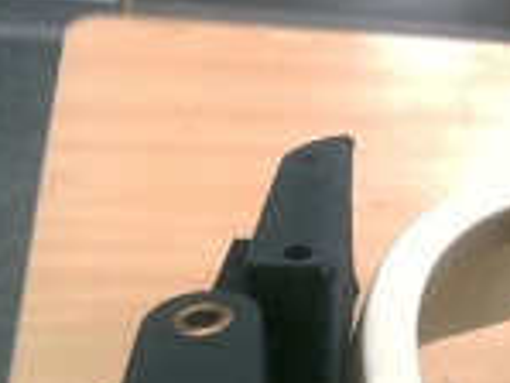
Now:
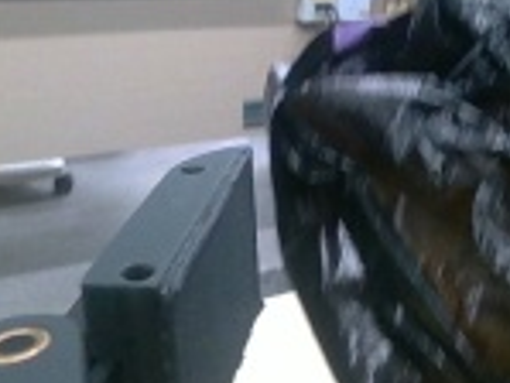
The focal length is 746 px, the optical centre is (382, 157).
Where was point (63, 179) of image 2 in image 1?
out of view
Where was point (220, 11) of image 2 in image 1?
out of view
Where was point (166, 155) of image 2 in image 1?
out of view
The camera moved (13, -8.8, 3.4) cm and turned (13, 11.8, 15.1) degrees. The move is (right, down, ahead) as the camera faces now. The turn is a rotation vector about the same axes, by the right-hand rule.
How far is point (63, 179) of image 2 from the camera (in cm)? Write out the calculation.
Match in image 1: out of view, so can't triangulate
Estimated depth ≈ 199.7 cm
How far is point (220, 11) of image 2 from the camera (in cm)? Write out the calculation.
Match in image 1: out of view, so can't triangulate
Estimated depth ≈ 153.0 cm
